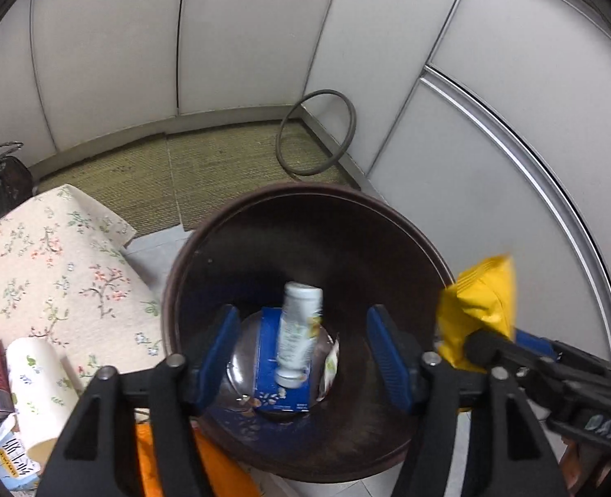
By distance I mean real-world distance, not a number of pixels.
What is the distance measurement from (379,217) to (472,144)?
0.878 feet

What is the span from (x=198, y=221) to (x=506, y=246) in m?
0.613

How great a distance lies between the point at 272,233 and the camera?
26.2 centimetres

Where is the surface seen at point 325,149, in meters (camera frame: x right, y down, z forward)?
(0.066, -0.324, 0.782)

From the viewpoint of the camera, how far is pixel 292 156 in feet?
2.363

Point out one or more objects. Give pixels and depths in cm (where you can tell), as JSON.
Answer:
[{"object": "floral paper cup", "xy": [34, 391]}, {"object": "blue carton", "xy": [272, 382]}, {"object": "cream floral cloth", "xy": [55, 268]}, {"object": "dark brown round bin", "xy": [395, 242], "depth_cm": 26.2}]

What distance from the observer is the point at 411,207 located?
510 mm

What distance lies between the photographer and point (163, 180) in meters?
0.557

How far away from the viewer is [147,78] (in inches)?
17.37

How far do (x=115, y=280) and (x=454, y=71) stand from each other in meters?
0.565

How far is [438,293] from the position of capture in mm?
230

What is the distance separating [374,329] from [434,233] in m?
0.443

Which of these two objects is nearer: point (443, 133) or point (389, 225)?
point (389, 225)

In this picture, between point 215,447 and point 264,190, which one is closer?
point 215,447

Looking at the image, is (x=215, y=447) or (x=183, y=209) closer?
(x=215, y=447)

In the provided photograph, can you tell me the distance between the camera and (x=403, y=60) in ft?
1.257

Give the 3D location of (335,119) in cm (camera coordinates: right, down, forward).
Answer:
(8.5, -36.4, 64.2)

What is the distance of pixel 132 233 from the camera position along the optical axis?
1.027ft
